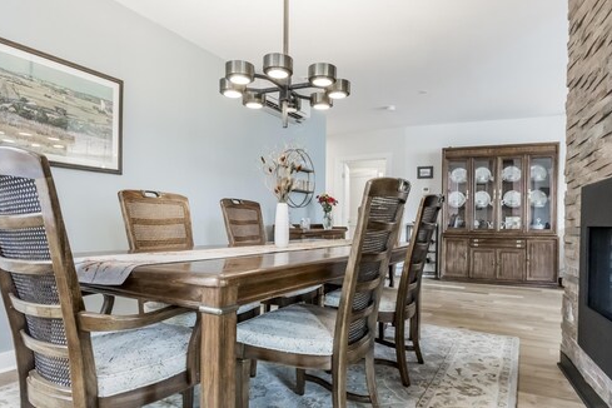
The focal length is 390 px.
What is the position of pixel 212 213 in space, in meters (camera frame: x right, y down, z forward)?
(-0.89, 0.10, 3.87)

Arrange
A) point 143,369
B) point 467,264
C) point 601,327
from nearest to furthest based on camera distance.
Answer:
point 143,369
point 601,327
point 467,264

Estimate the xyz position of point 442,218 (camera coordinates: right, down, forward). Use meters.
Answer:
(2.11, 0.23, 5.87)

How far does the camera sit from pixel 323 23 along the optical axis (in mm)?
3234

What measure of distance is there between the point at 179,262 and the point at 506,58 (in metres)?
3.67

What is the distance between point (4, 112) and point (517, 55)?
4.02m

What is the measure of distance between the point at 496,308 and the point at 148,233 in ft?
11.2

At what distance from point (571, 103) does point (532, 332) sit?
1.83m

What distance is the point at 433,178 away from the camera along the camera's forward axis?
634 cm

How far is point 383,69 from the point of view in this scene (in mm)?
4126

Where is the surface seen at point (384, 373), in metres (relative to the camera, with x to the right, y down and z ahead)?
(0.47, 1.00, 2.22)

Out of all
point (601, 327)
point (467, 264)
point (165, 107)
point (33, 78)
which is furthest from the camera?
point (467, 264)

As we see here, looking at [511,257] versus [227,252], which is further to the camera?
[511,257]

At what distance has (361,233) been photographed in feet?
4.26

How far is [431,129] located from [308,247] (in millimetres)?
4896

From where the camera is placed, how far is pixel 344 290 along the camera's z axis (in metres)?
1.34

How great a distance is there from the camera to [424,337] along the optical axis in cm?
289

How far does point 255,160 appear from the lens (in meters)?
4.45

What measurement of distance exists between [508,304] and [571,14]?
9.44ft

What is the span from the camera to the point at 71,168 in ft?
8.97

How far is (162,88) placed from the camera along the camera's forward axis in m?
3.40

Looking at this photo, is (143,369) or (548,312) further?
(548,312)

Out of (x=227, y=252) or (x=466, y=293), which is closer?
(x=227, y=252)
